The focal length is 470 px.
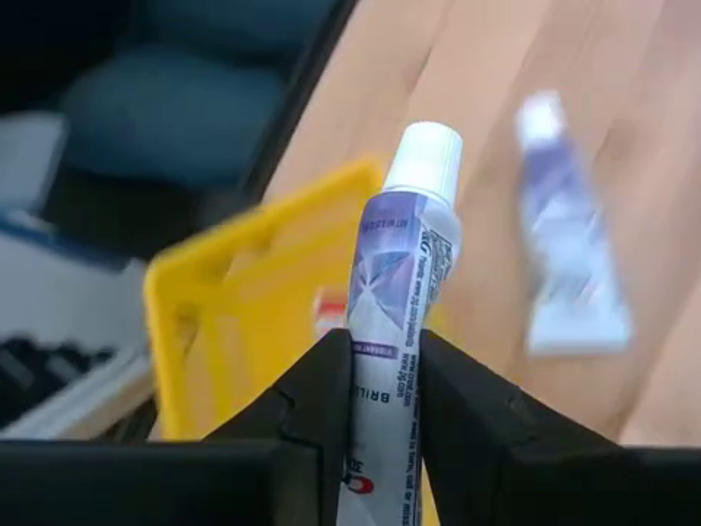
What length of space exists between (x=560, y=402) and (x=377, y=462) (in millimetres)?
118

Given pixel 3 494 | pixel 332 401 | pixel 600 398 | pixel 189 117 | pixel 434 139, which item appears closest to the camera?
pixel 3 494

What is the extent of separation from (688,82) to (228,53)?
46.0 centimetres

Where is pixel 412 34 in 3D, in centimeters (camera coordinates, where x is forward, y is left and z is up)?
(25.0, -3.3, 12.0)

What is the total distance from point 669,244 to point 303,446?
18.1cm

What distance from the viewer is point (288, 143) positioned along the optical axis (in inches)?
10.39

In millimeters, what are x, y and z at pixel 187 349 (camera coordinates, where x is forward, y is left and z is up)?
(202, 70, -37)

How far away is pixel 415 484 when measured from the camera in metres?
0.094

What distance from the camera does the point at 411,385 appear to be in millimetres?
95

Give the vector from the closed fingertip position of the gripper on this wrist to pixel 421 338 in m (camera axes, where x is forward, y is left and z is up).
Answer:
(-0.012, -0.006, 0.004)

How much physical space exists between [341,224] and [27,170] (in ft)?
1.126

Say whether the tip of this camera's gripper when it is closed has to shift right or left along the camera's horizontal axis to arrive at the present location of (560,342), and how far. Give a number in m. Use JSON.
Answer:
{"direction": "right", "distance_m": 0.071}

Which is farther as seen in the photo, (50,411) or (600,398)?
(50,411)

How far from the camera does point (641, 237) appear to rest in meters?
0.186

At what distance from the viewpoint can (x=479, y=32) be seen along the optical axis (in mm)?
235

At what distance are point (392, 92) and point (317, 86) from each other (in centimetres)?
4.5

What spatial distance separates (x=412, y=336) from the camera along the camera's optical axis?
0.318ft

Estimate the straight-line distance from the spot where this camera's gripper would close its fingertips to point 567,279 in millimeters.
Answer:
106

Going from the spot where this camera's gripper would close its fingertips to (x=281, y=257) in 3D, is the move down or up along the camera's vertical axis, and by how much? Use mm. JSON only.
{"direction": "up", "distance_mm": 21}

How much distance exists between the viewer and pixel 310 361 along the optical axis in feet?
0.281

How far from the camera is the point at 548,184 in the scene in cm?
18.9

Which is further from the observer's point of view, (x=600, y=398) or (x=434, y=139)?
(x=600, y=398)

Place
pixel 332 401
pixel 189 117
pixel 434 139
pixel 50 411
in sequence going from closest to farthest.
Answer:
pixel 332 401, pixel 434 139, pixel 50 411, pixel 189 117

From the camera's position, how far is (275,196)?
25.8 centimetres

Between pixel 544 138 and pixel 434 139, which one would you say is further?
pixel 544 138

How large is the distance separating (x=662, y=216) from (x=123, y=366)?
253mm

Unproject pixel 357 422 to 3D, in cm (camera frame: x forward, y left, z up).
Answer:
(9.4, -0.1, -3.2)
